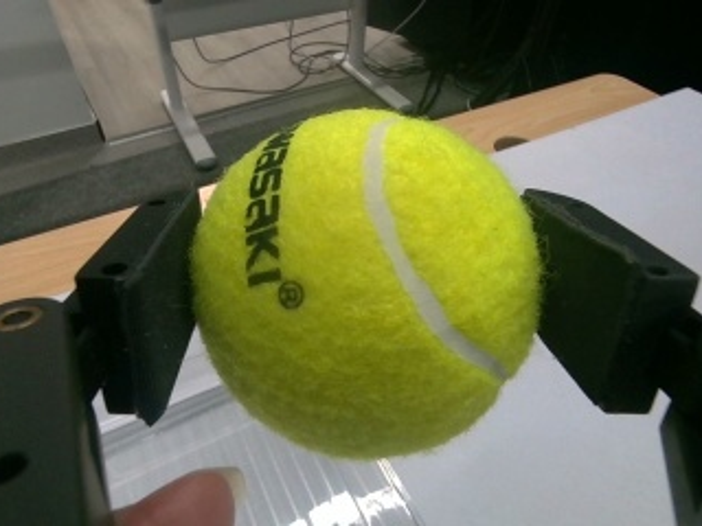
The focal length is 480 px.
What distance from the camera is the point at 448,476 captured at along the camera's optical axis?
255 millimetres

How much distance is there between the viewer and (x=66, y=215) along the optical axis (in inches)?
54.62

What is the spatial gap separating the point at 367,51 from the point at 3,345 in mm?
2377

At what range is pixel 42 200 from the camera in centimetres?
142.4

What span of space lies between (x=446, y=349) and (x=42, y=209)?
5.372ft

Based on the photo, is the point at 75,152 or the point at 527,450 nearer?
the point at 527,450

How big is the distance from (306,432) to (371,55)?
232.5 centimetres

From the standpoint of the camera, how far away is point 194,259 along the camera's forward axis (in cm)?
9.5

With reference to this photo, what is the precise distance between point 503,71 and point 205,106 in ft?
3.626

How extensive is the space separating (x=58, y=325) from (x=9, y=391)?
1.4 centimetres

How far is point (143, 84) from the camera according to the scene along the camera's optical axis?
196.9 cm

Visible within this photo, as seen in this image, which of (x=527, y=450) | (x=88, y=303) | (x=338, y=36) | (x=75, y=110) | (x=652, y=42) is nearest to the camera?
(x=88, y=303)

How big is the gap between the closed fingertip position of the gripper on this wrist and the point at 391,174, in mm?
28

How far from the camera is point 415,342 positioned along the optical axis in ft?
0.256

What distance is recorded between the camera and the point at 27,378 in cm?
6.1

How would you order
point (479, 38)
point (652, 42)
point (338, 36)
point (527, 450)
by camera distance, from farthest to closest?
point (338, 36) → point (479, 38) → point (652, 42) → point (527, 450)

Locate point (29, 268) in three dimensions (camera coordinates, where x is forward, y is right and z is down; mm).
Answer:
(369, -258, 4)

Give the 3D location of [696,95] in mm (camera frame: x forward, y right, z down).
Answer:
(573, 404, -197)

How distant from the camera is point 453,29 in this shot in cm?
183.2

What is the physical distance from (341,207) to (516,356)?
4.3cm

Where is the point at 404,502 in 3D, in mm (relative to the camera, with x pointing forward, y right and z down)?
(244, 27, 123)

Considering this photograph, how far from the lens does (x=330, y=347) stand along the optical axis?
0.257 ft

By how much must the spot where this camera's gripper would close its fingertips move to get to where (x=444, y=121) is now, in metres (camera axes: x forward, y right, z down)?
(0.442, 0.106, -0.157)

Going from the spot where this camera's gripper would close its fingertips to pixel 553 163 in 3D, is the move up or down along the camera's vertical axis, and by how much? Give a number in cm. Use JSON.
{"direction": "up", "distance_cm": 9.1}

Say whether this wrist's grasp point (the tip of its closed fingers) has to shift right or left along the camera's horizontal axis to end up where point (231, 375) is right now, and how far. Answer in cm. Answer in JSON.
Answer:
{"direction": "left", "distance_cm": 2.3}

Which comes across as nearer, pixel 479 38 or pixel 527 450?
pixel 527 450
